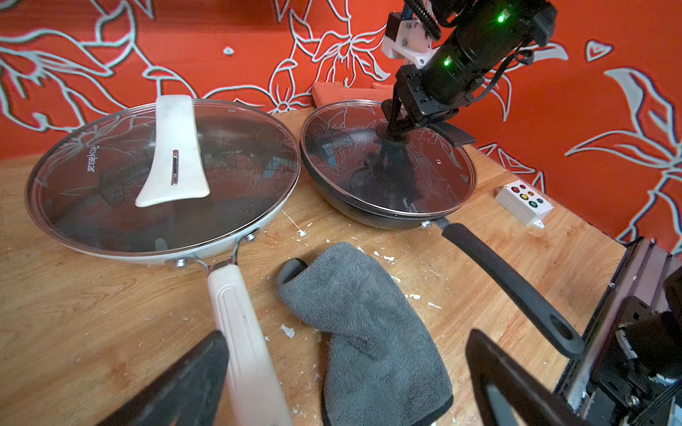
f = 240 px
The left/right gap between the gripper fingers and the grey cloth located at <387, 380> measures 4.6 centimetres to the right.
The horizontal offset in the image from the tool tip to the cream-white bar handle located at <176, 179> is 16.1 centimetres to the left.
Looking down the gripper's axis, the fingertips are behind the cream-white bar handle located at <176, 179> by 15.2 centimetres.
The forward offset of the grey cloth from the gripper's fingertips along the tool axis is 8.8 centimetres.
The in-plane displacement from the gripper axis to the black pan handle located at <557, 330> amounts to 20.1 centimetres to the right and 11.2 centimetres down.
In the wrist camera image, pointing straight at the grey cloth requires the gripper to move down.
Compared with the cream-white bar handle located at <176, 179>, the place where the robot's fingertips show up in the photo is lower.
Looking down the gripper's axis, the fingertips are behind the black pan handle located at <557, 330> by 8.8 centimetres.
